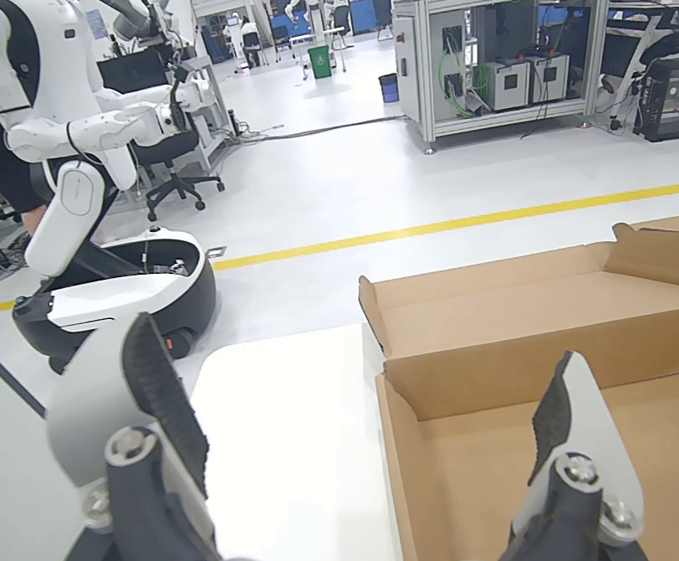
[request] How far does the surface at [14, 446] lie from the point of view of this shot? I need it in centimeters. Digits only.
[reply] 47.2
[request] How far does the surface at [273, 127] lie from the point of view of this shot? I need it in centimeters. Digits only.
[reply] 418.1
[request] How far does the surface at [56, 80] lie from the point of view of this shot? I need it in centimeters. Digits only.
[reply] 122.4
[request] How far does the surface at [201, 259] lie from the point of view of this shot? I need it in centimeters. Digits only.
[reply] 164.4
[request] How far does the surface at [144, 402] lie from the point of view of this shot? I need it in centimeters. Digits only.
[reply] 8.9
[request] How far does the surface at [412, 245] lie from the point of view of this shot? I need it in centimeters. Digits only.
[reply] 198.1
